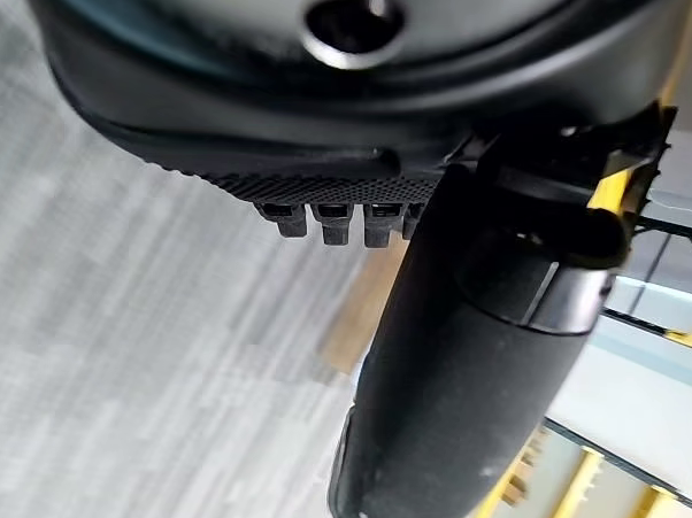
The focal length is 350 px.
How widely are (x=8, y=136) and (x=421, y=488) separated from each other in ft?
2.215

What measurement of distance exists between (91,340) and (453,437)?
803 mm

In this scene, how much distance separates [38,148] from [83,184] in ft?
0.238

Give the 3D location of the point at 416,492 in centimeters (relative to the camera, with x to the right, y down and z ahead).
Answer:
(1.7, 5.7, 8.4)

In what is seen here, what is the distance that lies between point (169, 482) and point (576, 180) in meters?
1.253

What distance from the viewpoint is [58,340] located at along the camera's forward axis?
2.119 ft

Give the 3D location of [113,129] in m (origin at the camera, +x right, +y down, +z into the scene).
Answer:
(-0.040, -0.023, 0.064)

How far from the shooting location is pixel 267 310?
3.310 ft

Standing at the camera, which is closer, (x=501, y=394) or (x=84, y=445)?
(x=501, y=394)

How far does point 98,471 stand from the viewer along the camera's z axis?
807 millimetres

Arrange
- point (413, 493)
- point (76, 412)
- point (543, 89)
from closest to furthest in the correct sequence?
point (543, 89) < point (413, 493) < point (76, 412)

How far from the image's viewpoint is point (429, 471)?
79 mm

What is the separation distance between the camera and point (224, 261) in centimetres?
83.9

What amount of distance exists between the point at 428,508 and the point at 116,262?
732 millimetres

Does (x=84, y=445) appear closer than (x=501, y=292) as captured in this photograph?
No

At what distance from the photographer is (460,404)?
6.8 cm

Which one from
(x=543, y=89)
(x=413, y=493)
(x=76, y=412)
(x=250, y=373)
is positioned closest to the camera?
(x=543, y=89)

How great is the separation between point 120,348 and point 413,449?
821mm

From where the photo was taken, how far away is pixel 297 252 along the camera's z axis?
100.3 cm

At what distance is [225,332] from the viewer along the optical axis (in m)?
0.929

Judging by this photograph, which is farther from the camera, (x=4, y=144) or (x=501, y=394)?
(x=4, y=144)

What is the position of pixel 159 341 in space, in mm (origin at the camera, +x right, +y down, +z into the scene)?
(-411, 184, 795)

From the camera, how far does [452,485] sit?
79mm
